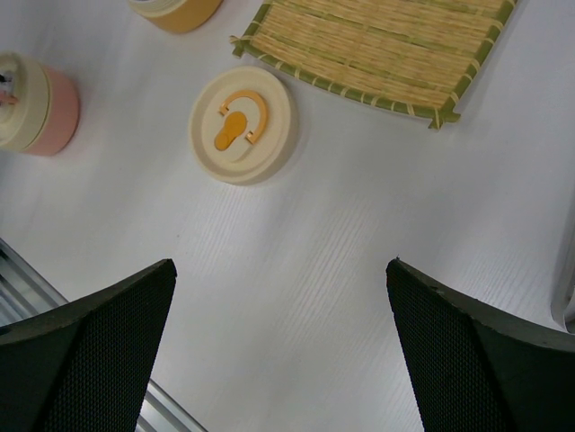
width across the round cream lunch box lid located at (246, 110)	11 cm
